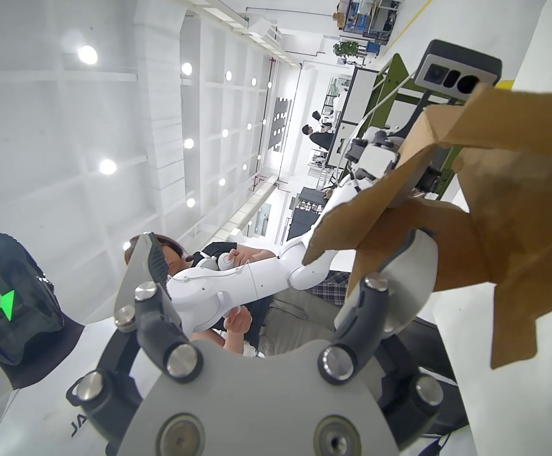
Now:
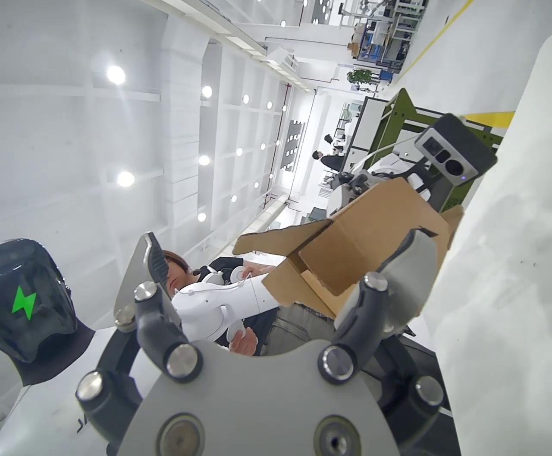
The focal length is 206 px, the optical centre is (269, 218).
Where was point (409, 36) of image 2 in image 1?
[396, 5]
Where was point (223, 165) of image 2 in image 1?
[209, 147]
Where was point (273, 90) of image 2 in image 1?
[257, 66]
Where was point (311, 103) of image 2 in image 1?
[297, 78]
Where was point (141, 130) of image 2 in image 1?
[119, 113]
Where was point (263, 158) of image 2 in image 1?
[250, 138]
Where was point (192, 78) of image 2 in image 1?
[169, 54]
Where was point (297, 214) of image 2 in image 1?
[287, 195]
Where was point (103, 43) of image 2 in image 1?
[72, 21]
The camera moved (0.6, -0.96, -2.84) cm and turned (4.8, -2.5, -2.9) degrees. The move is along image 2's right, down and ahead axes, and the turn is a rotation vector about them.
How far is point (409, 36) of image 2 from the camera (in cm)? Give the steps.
Match in image 1: (396, 5)
Lens distortion: too large to triangulate
Estimated depth ≈ 317.2 cm
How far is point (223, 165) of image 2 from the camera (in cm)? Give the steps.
Match in image 1: (209, 147)
Lens distortion: small
With the camera's turn undone = (209, 147) rotated by (-4.8, 2.5, 2.9) degrees = (223, 164)
Disparity in y = 164 − 165 = -1 px, too small to triangulate
Estimated depth ≈ 536.1 cm
